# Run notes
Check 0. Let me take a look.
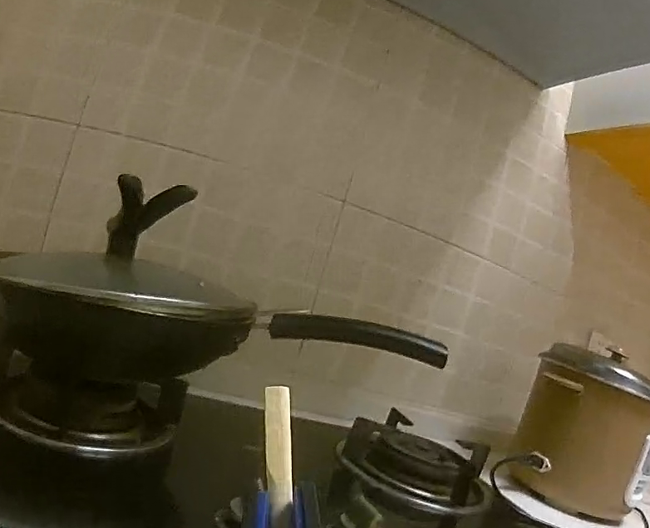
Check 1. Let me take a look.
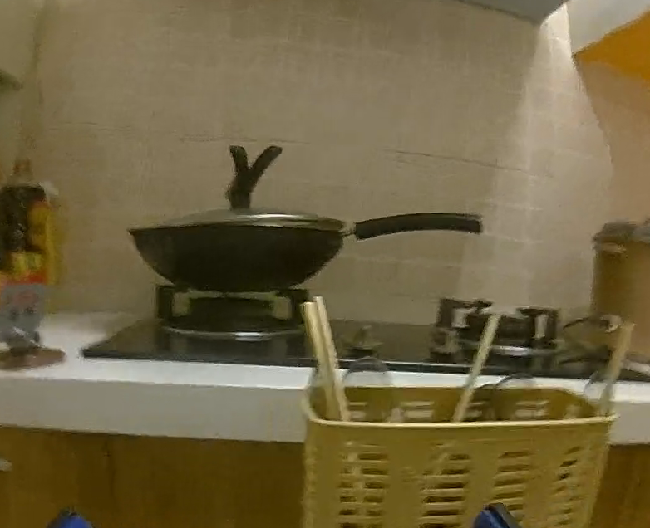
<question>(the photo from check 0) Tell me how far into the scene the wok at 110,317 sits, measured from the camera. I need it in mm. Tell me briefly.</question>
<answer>I'd estimate 369 mm.</answer>
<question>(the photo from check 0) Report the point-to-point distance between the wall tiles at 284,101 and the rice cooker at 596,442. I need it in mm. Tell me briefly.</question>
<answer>Straight line: 721 mm.</answer>
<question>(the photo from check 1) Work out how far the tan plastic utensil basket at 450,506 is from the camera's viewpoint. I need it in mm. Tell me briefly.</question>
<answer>Maybe 247 mm.</answer>
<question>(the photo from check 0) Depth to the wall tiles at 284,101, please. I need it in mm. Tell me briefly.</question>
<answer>I'd say 818 mm.</answer>
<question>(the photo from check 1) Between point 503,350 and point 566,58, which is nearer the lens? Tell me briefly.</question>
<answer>Looks like point 503,350.</answer>
